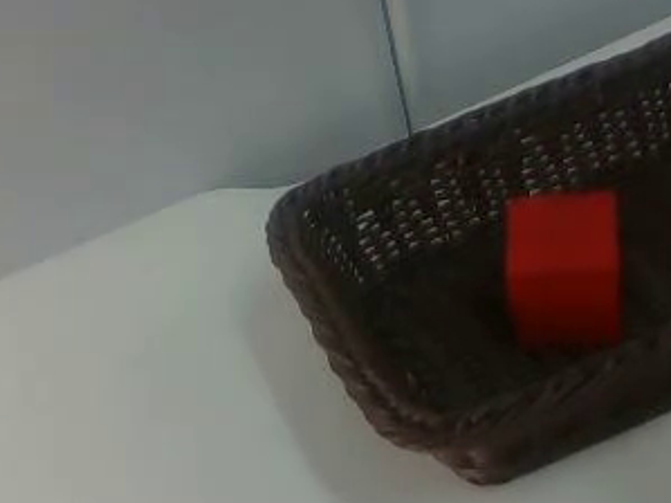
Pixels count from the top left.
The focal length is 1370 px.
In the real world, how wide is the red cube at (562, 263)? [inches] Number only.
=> 2.0
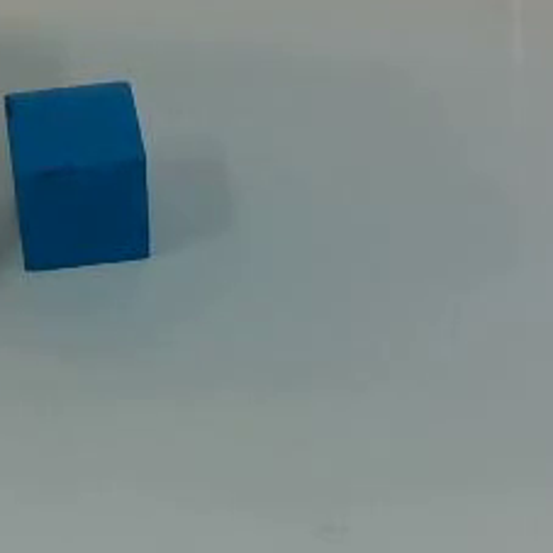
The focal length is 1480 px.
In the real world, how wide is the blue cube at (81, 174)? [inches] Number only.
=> 2.0
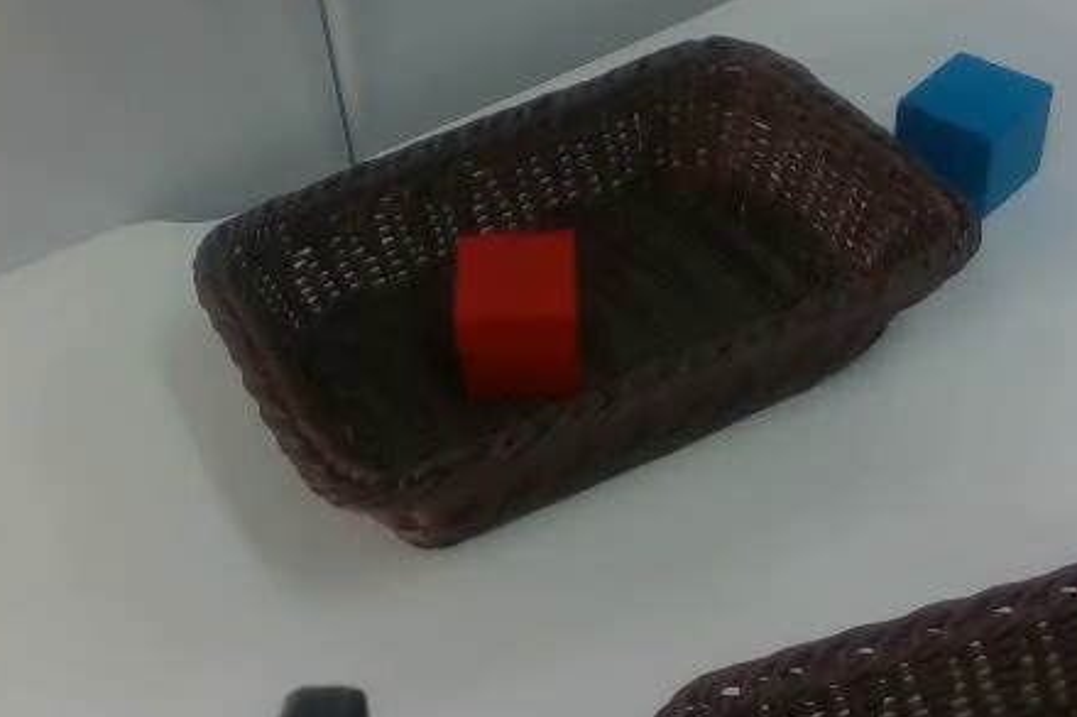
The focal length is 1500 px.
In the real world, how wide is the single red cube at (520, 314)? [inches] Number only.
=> 2.0
